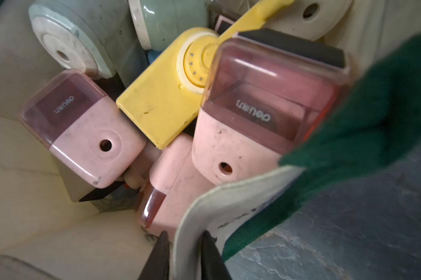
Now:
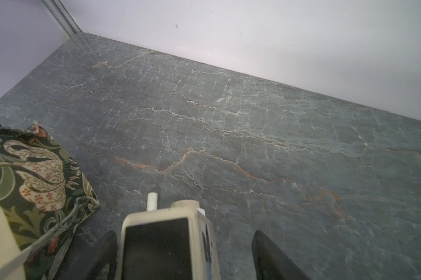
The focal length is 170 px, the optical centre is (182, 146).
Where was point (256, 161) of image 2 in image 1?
out of view
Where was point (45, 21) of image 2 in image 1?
out of view
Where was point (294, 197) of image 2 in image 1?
out of view
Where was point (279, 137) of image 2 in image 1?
out of view
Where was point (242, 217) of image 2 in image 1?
out of view
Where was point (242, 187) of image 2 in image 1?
out of view
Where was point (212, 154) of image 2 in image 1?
out of view
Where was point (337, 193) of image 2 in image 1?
out of view
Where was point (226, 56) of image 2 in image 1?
out of view
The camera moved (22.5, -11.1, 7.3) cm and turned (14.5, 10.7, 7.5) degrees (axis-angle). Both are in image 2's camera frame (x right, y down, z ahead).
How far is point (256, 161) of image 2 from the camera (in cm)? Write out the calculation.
Match in image 1: out of view, so can't triangulate
Depth by eye: about 17.4 cm
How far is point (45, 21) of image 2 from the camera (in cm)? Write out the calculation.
Match in image 1: out of view, so can't triangulate
Depth by eye: about 42.5 cm
